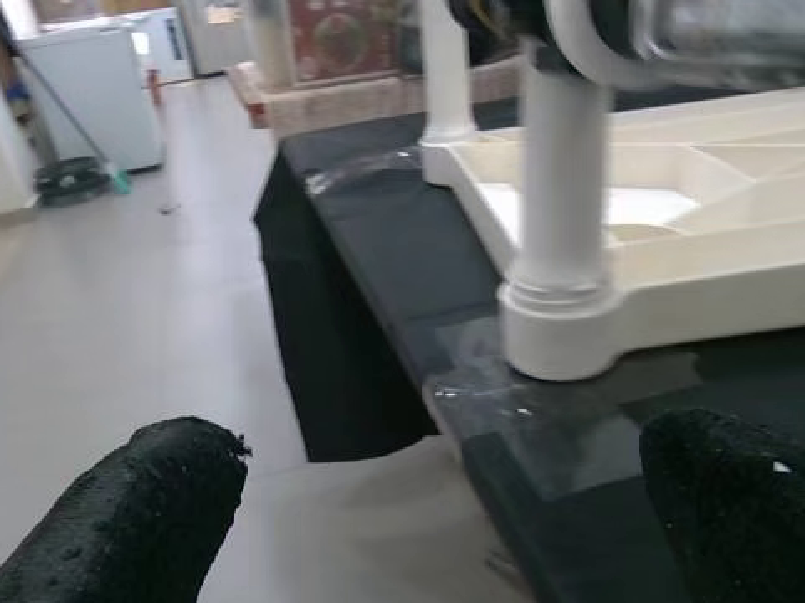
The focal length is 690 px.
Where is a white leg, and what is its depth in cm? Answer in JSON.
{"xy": [451, 121], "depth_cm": 56.1}
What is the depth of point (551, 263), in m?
0.28
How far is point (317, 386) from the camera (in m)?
0.94
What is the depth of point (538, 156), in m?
0.27
